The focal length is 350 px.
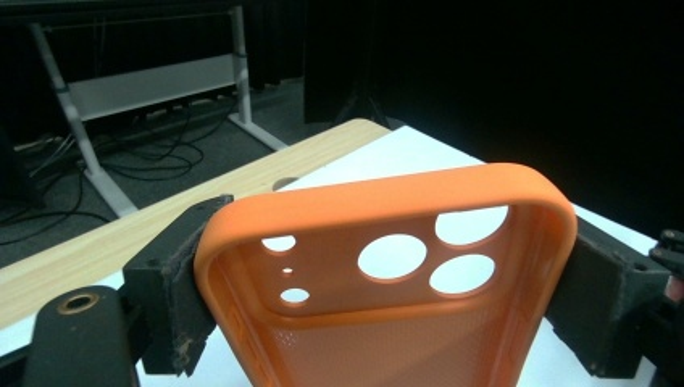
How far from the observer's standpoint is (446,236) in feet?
1.334

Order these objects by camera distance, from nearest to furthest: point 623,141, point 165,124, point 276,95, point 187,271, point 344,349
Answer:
point 187,271
point 344,349
point 623,141
point 165,124
point 276,95

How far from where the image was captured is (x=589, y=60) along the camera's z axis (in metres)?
0.849

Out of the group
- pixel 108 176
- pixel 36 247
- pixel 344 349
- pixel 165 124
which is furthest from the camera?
pixel 165 124

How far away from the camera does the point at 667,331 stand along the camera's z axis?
0.061 m

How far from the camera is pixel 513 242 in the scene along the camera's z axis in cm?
8.2

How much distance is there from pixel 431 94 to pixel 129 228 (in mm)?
1182

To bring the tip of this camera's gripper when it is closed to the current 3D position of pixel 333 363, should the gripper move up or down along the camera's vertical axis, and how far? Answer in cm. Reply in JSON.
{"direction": "down", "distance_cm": 4.3}

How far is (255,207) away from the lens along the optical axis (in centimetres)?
7.0

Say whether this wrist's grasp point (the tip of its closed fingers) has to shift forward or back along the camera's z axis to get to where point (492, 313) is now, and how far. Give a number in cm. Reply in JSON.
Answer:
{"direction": "back", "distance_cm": 2.1}

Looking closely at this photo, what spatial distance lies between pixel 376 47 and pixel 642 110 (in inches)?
37.98

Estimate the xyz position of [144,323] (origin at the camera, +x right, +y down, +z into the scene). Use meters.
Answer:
(-0.038, 0.025, 0.067)

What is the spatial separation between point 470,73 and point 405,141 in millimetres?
743

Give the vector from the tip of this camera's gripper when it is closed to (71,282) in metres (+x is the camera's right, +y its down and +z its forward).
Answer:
(-0.273, 0.079, 0.225)

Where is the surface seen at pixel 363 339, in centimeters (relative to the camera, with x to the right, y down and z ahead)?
(0.6, 4.0, 9.6)

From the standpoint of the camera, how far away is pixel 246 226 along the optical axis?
0.066 m

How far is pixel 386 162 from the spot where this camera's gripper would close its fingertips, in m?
0.409

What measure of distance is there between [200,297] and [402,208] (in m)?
0.049

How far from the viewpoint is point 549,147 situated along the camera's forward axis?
1006 millimetres

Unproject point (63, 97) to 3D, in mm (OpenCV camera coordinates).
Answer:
(-1002, -347, 1249)

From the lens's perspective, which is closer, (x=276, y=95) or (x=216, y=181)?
(x=216, y=181)

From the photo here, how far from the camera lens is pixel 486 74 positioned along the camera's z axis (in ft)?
3.637

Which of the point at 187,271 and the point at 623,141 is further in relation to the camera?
the point at 623,141

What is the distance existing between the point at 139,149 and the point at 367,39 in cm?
117.5

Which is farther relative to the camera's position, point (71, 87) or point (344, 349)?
point (71, 87)

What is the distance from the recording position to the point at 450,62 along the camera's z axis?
1214 millimetres

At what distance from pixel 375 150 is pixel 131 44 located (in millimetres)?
1415
